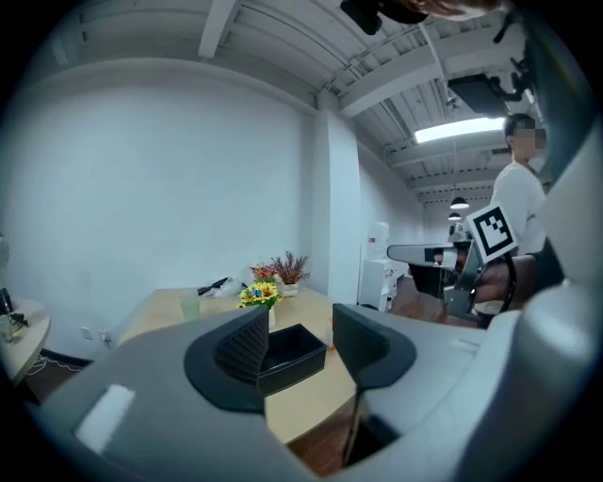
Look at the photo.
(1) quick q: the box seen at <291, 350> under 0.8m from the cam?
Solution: Yes
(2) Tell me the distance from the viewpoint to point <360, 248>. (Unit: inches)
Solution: 60.3in
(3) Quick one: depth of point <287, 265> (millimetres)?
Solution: 817mm
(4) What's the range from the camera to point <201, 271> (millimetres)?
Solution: 847mm
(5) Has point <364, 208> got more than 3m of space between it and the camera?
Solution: No
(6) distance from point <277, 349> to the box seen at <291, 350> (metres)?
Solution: 0.050m
